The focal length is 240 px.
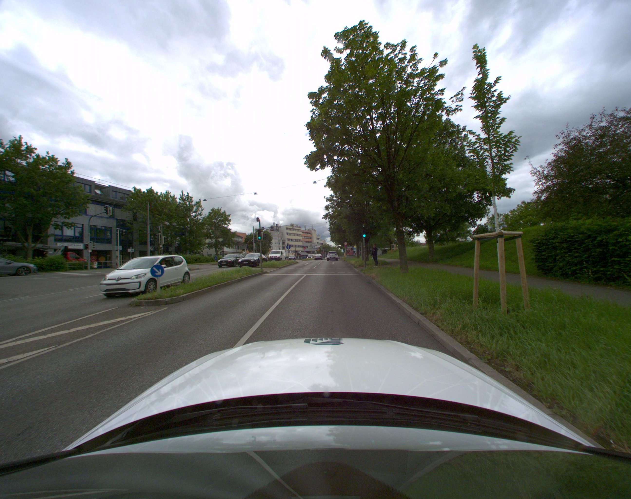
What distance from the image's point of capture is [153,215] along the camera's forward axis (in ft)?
155

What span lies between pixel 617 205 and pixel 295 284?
1365cm

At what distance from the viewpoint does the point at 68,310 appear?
6981 millimetres

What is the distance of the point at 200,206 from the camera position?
5033 centimetres

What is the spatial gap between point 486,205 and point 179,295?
21.8 m

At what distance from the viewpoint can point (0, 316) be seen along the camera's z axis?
6717 mm

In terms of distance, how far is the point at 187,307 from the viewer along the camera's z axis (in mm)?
6566

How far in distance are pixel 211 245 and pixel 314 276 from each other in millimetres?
51064

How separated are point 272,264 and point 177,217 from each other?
41389 mm

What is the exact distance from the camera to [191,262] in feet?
39.6

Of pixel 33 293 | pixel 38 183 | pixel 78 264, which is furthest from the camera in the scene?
pixel 78 264

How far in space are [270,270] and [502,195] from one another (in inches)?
736

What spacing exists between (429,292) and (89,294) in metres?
13.0

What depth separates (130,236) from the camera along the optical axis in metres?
43.0

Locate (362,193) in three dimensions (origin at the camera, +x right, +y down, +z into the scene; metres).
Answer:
(2.59, -3.03, 12.81)

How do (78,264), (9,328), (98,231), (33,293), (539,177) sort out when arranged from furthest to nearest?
(98,231)
(78,264)
(33,293)
(539,177)
(9,328)

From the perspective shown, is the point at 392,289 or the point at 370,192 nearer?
the point at 392,289

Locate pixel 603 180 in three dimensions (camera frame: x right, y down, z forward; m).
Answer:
(9.52, -2.23, 7.61)

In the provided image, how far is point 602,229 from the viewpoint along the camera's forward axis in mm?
6954

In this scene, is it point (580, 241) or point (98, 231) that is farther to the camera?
point (98, 231)

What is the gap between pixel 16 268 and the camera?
57.4 ft

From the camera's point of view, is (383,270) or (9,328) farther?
(383,270)

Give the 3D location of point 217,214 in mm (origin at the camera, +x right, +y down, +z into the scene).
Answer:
(-23251, -8289, 56947)
